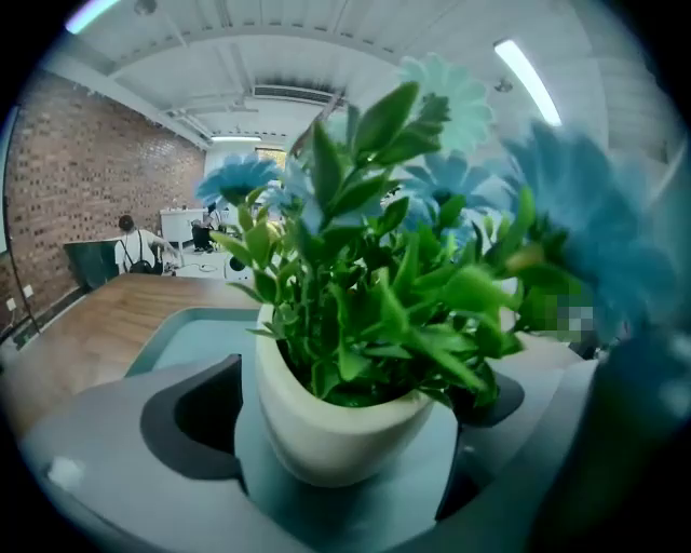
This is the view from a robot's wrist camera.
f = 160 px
(1) Which is further into the scene, the point at <228, 278> or the point at <254, 148>?
Solution: the point at <254, 148>
(2) How far is the point at <254, 148> located from the point at <228, 278>? A rough figure will do.
Solution: roughly 4.4 meters
